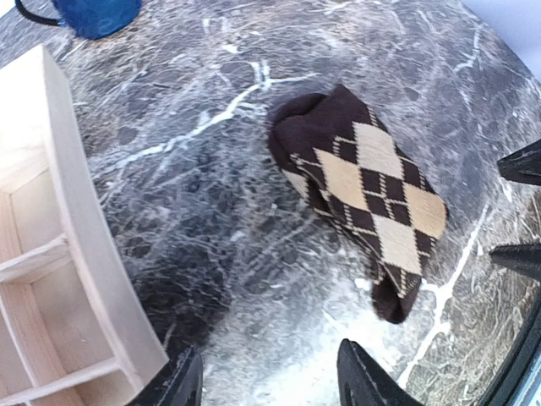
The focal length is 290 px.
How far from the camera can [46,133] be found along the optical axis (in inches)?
5.35

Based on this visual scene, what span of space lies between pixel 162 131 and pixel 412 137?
0.201m

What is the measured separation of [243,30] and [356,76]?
11.0 centimetres

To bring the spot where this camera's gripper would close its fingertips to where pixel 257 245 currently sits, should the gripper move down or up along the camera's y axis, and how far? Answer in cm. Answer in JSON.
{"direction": "up", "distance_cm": 2.5}

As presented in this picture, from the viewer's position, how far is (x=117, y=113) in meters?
0.201

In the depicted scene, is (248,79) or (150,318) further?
(248,79)

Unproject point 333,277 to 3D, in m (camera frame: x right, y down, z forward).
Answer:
(0.046, 0.049, 0.185)

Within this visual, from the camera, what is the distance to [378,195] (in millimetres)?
191

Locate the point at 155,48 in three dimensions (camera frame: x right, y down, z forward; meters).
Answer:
(-0.095, -0.138, 0.220)

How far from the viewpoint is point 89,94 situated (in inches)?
8.02

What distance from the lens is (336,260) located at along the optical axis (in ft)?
0.618

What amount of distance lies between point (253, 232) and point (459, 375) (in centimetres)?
20.8

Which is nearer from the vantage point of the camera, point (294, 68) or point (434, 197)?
point (434, 197)

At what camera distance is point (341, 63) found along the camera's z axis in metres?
0.233

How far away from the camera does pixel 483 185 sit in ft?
0.713

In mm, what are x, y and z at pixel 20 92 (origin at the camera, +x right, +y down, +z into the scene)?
(-180, -83, 152)

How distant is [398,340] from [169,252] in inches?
6.72

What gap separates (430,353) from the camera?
0.176 m

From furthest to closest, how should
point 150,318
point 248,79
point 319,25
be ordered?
1. point 319,25
2. point 248,79
3. point 150,318

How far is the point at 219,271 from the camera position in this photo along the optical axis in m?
0.180

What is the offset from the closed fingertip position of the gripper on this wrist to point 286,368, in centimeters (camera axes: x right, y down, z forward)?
(1.3, 5.4, 7.7)

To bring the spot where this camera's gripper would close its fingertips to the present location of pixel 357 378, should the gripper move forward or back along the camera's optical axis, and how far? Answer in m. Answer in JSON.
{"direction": "back", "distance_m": 0.022}

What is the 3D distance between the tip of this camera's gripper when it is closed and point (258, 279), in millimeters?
90

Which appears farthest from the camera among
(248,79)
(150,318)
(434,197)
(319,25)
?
(319,25)

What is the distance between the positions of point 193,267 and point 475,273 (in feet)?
0.737

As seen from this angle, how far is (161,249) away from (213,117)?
102mm

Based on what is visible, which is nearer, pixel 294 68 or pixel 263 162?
pixel 263 162
